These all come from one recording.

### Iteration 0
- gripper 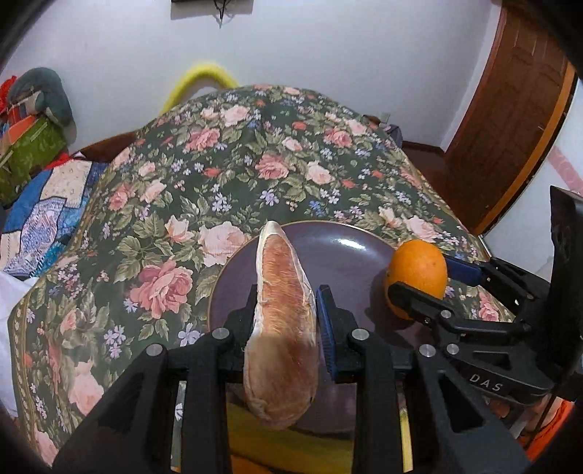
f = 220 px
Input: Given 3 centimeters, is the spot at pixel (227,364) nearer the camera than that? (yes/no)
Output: No
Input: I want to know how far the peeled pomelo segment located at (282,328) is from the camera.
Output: Roughly 8.7 centimeters
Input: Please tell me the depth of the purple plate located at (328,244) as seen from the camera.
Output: Roughly 22.4 centimeters
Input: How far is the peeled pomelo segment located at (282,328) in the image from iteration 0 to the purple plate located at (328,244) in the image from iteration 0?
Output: Roughly 14.6 centimeters
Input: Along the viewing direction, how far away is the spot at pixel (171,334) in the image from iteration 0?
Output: Roughly 14.6 centimeters

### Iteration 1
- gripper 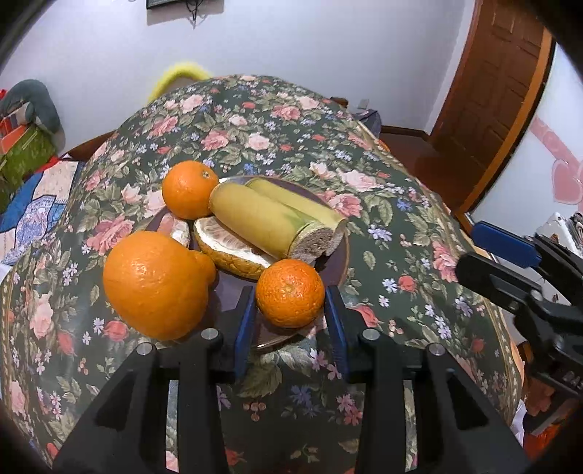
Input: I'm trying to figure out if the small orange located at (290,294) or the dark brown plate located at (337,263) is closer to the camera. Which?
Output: The small orange
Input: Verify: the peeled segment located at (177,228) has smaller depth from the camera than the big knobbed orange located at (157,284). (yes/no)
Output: No
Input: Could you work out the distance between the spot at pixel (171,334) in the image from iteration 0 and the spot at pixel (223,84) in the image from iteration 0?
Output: Roughly 125.4 centimeters
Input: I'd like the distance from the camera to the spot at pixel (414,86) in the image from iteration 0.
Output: Roughly 122.1 centimeters
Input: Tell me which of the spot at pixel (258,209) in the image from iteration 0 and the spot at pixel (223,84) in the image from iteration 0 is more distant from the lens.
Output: The spot at pixel (223,84) in the image from iteration 0
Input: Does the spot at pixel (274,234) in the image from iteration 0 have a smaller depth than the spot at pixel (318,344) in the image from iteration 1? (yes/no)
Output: Yes
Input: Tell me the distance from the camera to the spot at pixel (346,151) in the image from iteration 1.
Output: Roughly 33.8 centimeters
